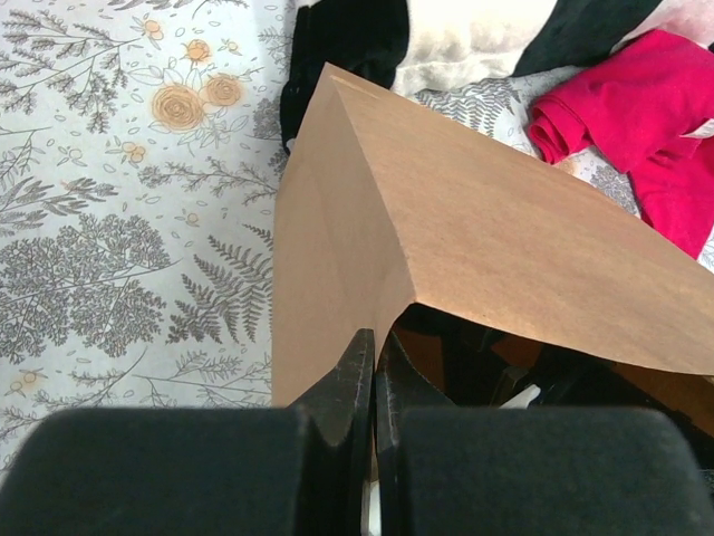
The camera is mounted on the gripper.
**Estimate the true distance between the surface at column 658, row 422 and the surface at column 170, row 135.
A) 2309 mm B) 1308 mm C) 420 mm D) 741 mm**
C

**How much farther than the surface at column 369, row 252 is the surface at column 509, row 42 from the camera?
A) 106 mm B) 64 mm C) 287 mm D) 174 mm**
C

**distance camera the surface at column 430, row 239
A) 224 mm B) 136 mm C) 370 mm**
B

**Estimate, in the real 3D scene, the distance from the surface at column 430, row 239 to the surface at column 509, row 42.
A) 661 mm B) 376 mm**
B

**Estimate the camera's range to the surface at column 170, row 135.
A) 137 mm B) 397 mm C) 233 mm**
B

**Looking at this photo, what's the depth of the surface at column 553, row 131?
A) 804 mm B) 507 mm C) 320 mm D) 1275 mm**
B

**Guess how far the surface at column 658, row 422 is from the lens.
A) 51 mm B) 22 mm C) 33 mm D) 14 mm**
C

**Distance between the surface at column 553, row 131 and the surface at column 440, row 462 please
A) 375 mm B) 181 mm C) 260 mm D) 540 mm**
D

